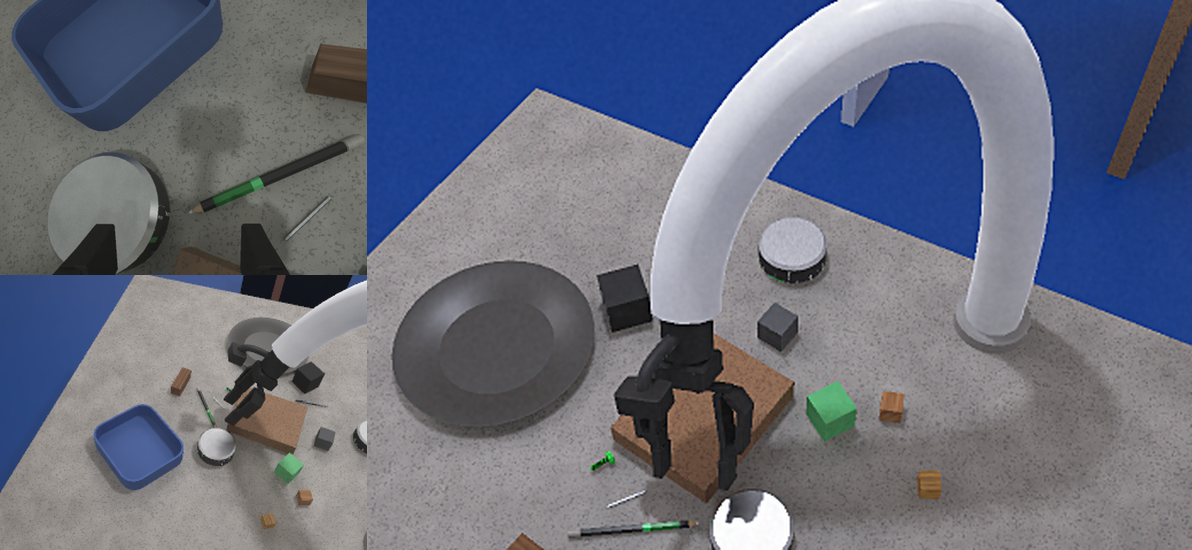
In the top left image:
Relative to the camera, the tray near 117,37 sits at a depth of 26.9 cm.
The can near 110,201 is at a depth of 17.2 cm.
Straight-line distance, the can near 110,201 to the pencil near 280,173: 12.1 cm.
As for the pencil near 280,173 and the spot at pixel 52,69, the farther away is the spot at pixel 52,69.
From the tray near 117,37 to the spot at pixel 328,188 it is 24.2 cm.
